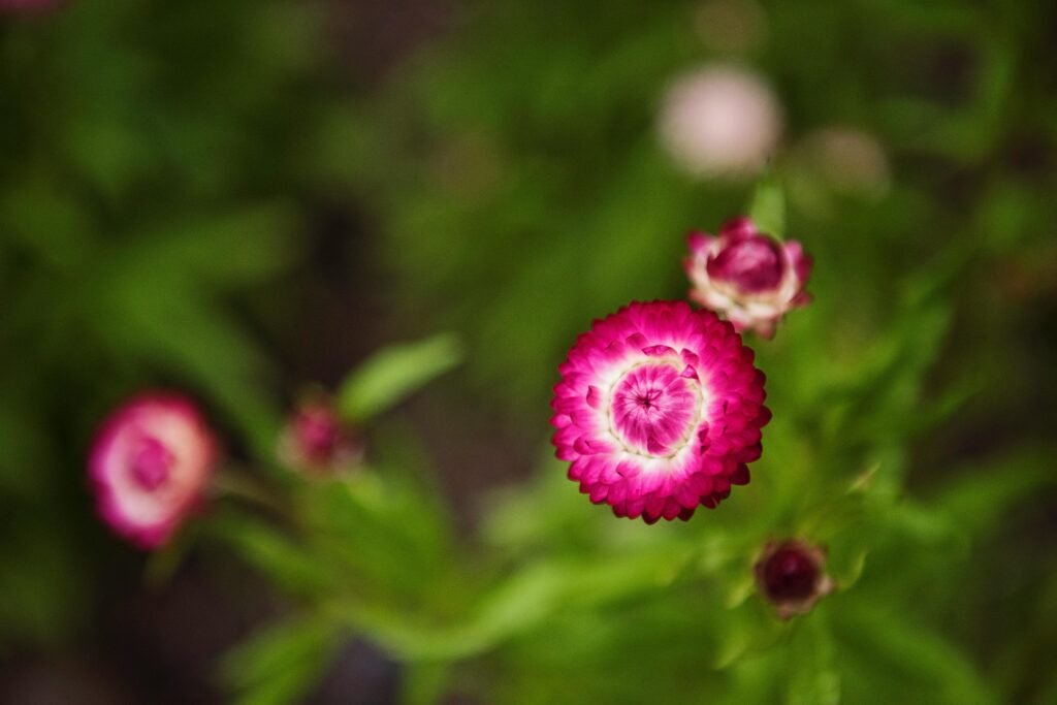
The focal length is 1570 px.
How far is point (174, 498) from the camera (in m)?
0.346
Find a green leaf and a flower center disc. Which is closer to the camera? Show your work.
Green leaf: pixel (395, 376), depth: about 34.5 cm
Flower center disc: pixel (654, 409), depth: about 24.3 cm
Comparison: 24.3 < 34.5
Closer to the camera: flower center disc
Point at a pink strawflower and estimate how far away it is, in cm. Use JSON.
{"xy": [659, 411], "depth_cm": 24.3}
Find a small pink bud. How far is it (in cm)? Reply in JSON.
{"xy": [151, 467], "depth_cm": 34.4}
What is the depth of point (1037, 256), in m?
0.412
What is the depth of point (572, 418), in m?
0.249
